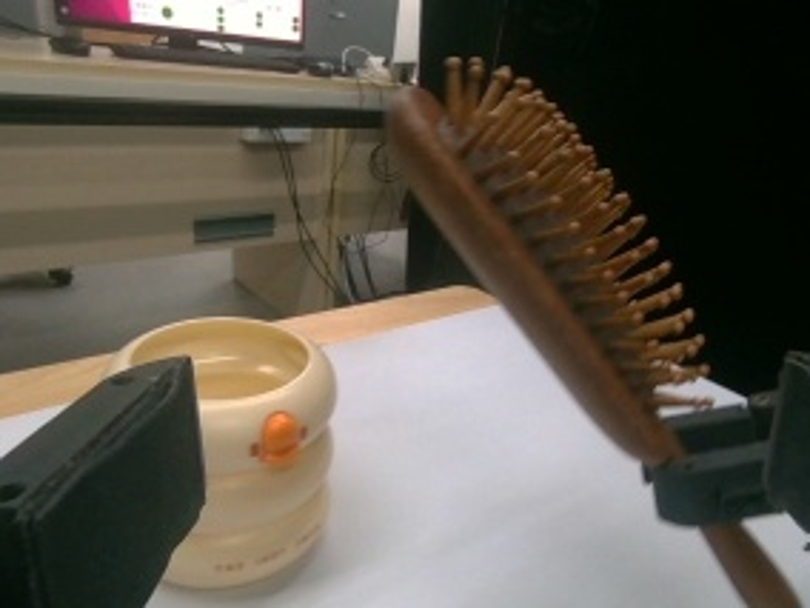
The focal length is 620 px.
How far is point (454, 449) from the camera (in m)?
0.404
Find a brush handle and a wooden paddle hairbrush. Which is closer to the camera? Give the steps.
Brush handle: at (757, 578), depth: about 21.0 cm
Wooden paddle hairbrush: at (509, 184), depth: about 15.5 cm
Comparison: 15.5 < 21.0
Closer: wooden paddle hairbrush
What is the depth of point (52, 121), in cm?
94.2
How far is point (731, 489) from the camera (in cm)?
19.5
